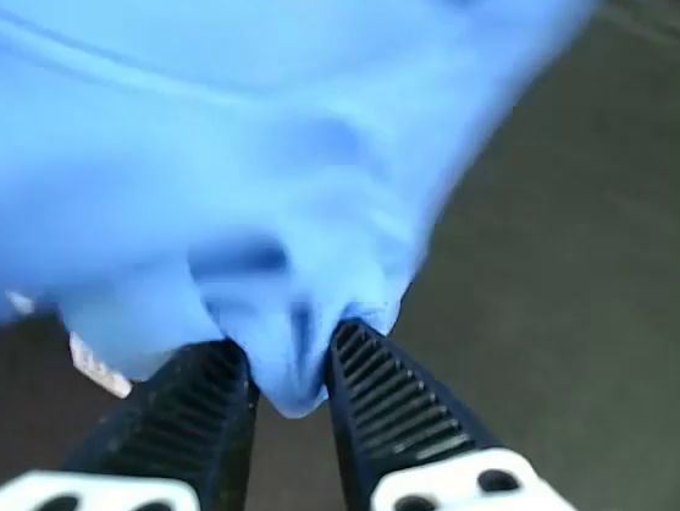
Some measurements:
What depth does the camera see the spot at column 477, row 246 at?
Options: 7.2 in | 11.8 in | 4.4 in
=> 7.2 in
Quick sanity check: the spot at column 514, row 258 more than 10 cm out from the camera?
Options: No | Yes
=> Yes
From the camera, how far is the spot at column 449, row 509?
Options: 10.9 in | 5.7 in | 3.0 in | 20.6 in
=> 3.0 in
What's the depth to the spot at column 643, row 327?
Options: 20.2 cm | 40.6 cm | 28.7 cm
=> 20.2 cm
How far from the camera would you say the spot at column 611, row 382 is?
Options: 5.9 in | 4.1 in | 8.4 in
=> 8.4 in
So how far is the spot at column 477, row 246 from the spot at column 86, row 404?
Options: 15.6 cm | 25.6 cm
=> 15.6 cm
